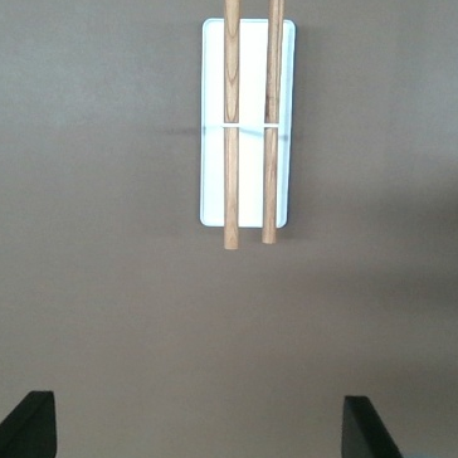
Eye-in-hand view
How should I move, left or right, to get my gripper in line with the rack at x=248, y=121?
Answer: right
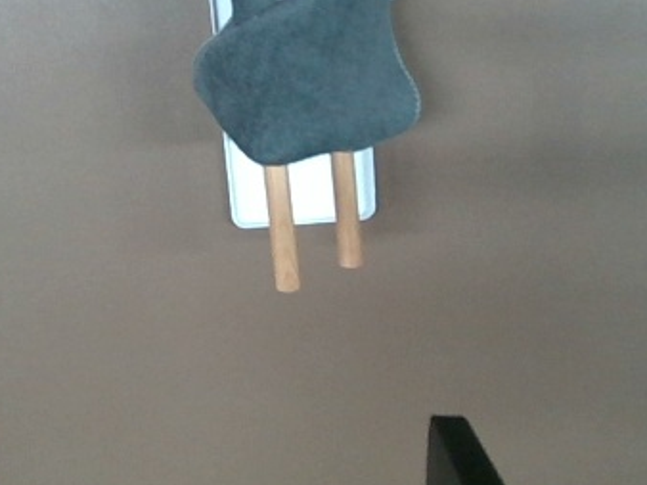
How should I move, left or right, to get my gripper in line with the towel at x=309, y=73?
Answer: right
